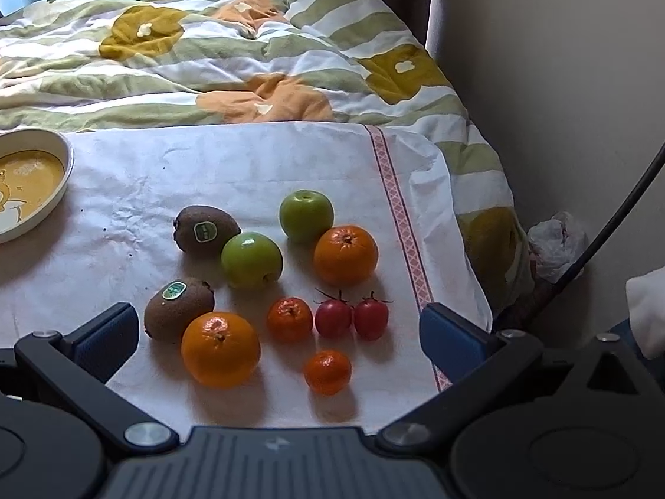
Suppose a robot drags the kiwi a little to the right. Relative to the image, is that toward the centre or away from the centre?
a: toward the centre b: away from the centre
a
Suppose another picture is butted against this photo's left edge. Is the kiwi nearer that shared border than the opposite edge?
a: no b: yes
b
